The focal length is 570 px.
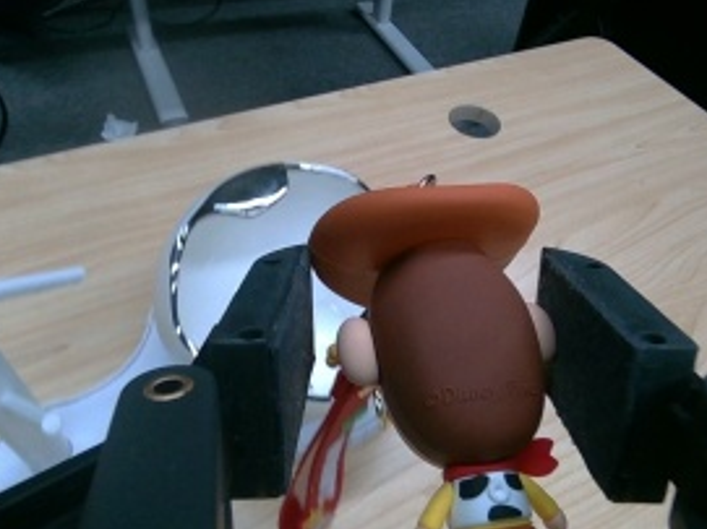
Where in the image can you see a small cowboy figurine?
[450,368]

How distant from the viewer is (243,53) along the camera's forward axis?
1.71 meters

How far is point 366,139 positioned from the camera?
490mm

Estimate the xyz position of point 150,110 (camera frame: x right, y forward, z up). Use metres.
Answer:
(-0.533, 1.496, 0.405)

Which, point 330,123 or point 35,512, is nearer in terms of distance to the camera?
point 35,512

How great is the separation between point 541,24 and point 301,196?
1.37 metres

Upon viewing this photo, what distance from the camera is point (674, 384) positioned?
0.07 m

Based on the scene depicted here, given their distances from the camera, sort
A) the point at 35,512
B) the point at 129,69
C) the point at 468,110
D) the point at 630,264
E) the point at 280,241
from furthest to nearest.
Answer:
the point at 129,69
the point at 468,110
the point at 630,264
the point at 280,241
the point at 35,512

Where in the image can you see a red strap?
(316, 478)

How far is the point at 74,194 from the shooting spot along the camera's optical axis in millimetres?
419

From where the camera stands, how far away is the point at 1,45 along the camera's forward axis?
1606 millimetres

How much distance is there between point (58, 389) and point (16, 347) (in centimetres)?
4.0

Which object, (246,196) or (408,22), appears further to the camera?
(408,22)

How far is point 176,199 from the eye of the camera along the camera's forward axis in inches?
16.76

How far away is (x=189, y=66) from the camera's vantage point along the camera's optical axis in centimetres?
163.4

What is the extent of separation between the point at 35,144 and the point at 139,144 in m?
1.11

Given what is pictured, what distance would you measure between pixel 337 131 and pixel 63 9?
5.509 feet

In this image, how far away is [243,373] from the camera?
2.77 inches

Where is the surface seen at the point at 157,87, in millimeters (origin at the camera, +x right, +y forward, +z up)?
(-511, 1490, 465)
